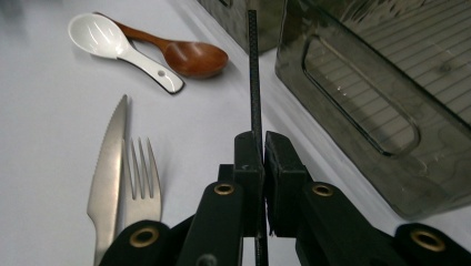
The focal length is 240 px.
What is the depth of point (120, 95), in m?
0.21
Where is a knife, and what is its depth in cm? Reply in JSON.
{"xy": [102, 211], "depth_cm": 15.4}
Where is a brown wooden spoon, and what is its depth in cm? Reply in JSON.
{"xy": [194, 58], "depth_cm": 20.8}
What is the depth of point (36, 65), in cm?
23.6
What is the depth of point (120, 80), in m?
0.22
